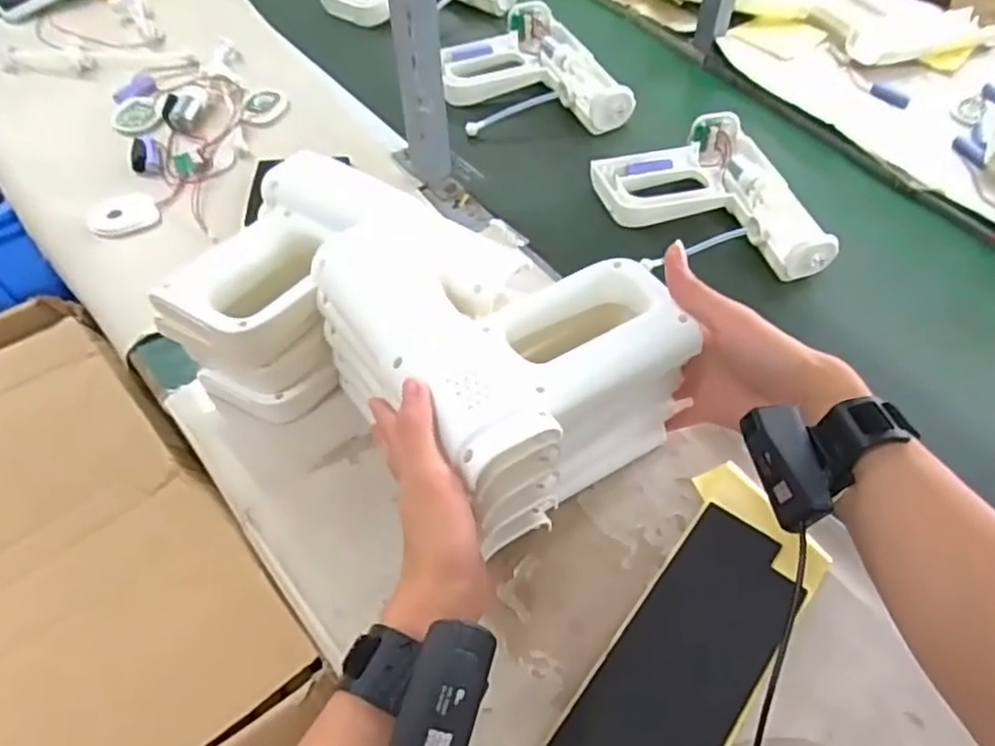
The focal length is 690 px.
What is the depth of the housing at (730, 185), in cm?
70.7
